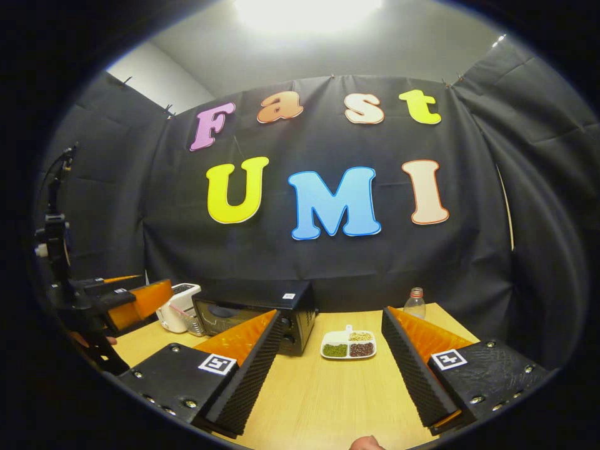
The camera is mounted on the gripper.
Which is farther away in this picture, the spot at pixel x=359, y=115 or the spot at pixel x=173, y=189?
Options: the spot at pixel x=173, y=189 | the spot at pixel x=359, y=115
Answer:
the spot at pixel x=173, y=189
Which is farther away in this picture, the spot at pixel x=212, y=245 or the spot at pixel x=355, y=234?
Options: the spot at pixel x=212, y=245 | the spot at pixel x=355, y=234
Answer:
the spot at pixel x=212, y=245
Which is farther away in this picture, the spot at pixel x=341, y=145 or the spot at pixel x=183, y=301?
Options: the spot at pixel x=183, y=301 | the spot at pixel x=341, y=145
Answer:
the spot at pixel x=341, y=145
What distance separates the spot at pixel x=359, y=115 from the spot at pixel x=364, y=131?
Options: 12 cm | 6 cm
Answer:
12 cm
Estimate depth: the spot at pixel x=364, y=131.
Options: 136 cm | 79 cm | 45 cm
Answer:
79 cm
